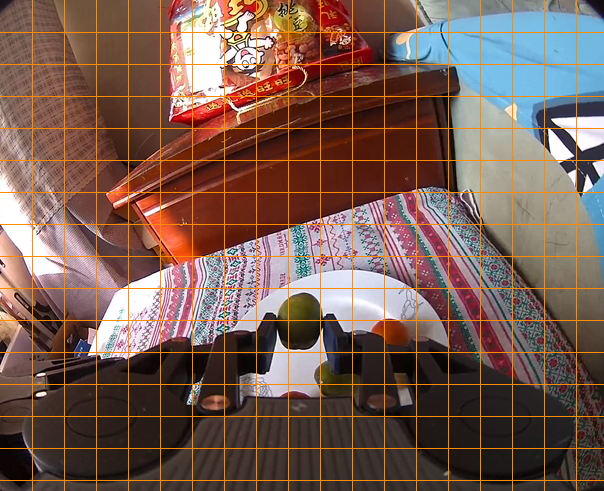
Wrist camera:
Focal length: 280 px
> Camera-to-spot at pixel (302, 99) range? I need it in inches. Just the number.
10.7
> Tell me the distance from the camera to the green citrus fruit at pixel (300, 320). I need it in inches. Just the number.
5.3
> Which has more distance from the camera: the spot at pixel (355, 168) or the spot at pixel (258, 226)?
spot at pixel (258, 226)
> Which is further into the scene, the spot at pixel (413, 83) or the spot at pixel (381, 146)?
spot at pixel (381, 146)
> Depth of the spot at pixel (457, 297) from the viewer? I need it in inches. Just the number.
8.4
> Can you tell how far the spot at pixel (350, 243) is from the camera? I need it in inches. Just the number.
12.6
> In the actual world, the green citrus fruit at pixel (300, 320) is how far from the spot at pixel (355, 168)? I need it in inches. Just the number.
9.4
